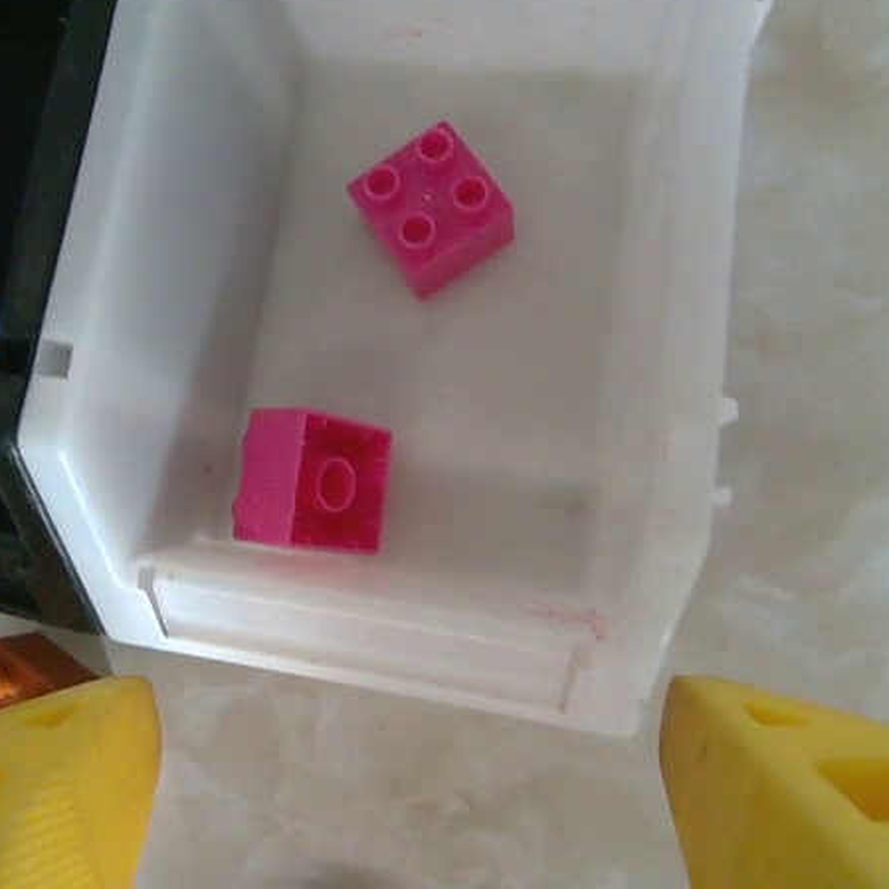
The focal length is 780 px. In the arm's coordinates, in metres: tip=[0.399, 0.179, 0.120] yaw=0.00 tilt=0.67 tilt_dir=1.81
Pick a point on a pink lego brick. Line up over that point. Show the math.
Pink lego brick: at (434, 206)
Where the gripper would land: (469, 660)
Gap right in the image ≈ -0.008 m
Gap up in the image ≈ 0.108 m
Image right, in the arm's axes = (cos(yaw), sin(yaw)) = (cos(0.00), sin(0.00)) = (1.000, 0.000)
Image up, in the arm's axes = (-sin(yaw), cos(yaw)) = (0.000, 1.000)
Move = gap right · image right + gap up · image up = -0.008 · (1.000, 0.000) + 0.108 · (0.000, 1.000) = (-0.008, 0.108) m
New position = tip + move = (0.399, 0.179) + (-0.008, 0.108) = (0.391, 0.287) m
Length of the move = √((-0.008)² + 0.108²) = 0.108 m
Lined up to begin with (within 0.02 m)? 0.108 ≥ 0.02, so no
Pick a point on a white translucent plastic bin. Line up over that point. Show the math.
White translucent plastic bin: at (553, 402)
Where the gripper would land: (469, 660)
Gap right in the image ≈ 0.019 m
Gap up in the image ≈ 0.062 m
Image right, in the arm's axes = (cos(yaw), sin(yaw)) = (cos(0.00), sin(0.00)) = (1.000, 0.000)
Image up, in the arm's axes = (-sin(yaw), cos(yaw)) = (0.000, 1.000)
Move = gap right · image right + gap up · image up = 0.019 · (1.000, 0.000) + 0.062 · (0.000, 1.000) = (0.019, 0.062) m
New position = tip + move = (0.399, 0.179) + (0.019, 0.062) = (0.418, 0.241) m
Length of the move = √(0.019² + 0.062²) = 0.065 m
Lined up to begin with (within 0.02 m)? 0.065 ≥ 0.02, so no
